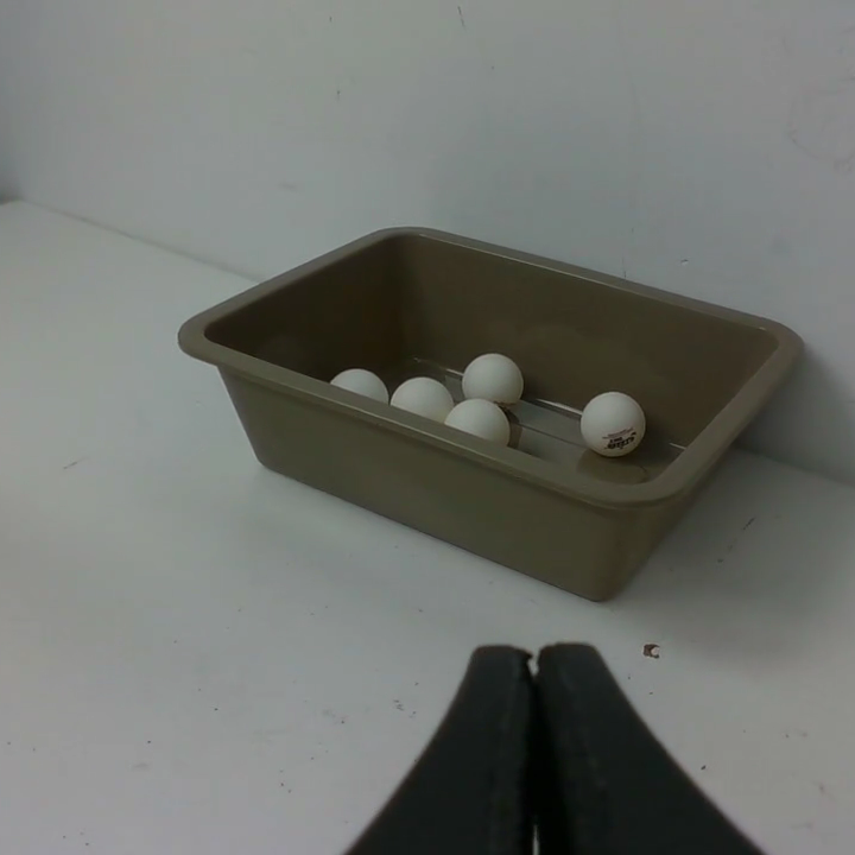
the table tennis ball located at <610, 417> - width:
1.6 inches
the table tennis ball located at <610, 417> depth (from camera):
26.0 inches
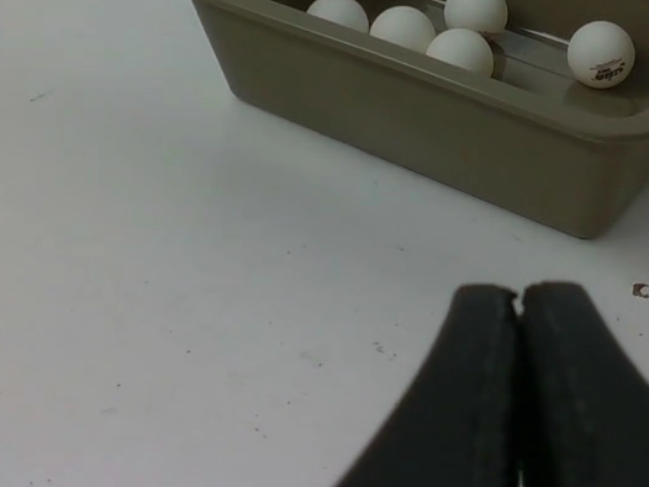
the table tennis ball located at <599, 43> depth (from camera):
26.0 inches
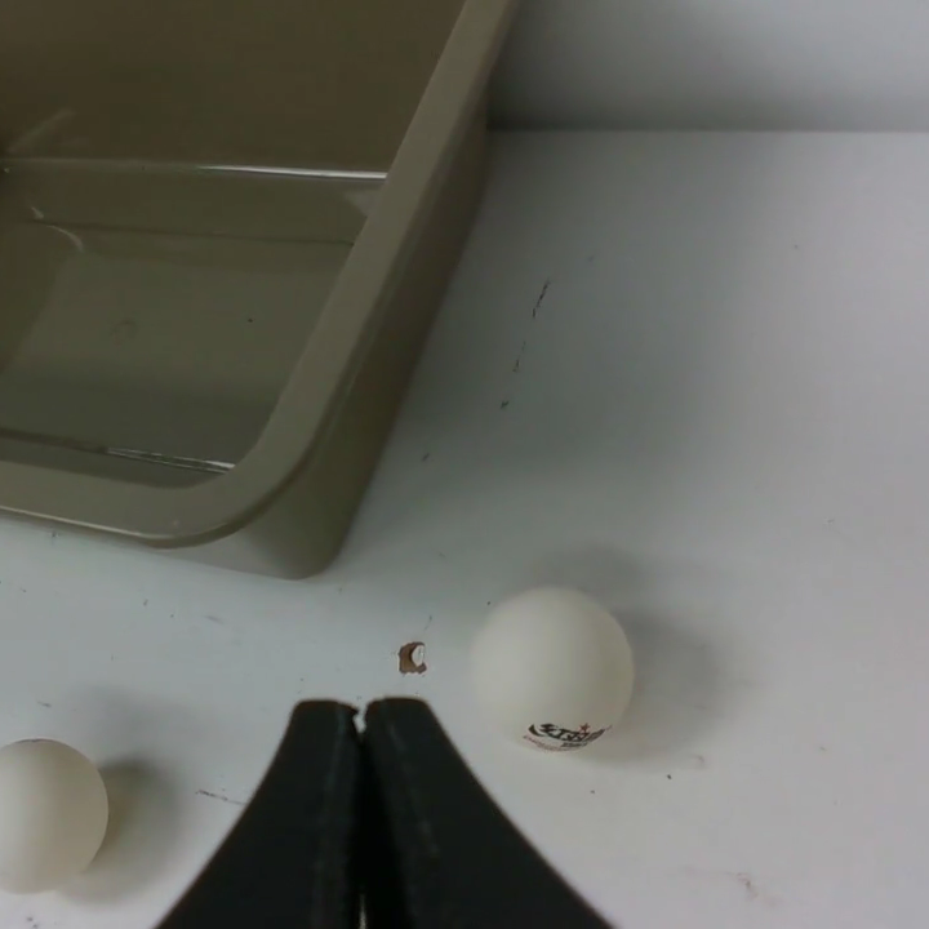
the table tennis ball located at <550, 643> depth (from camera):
10.9 inches
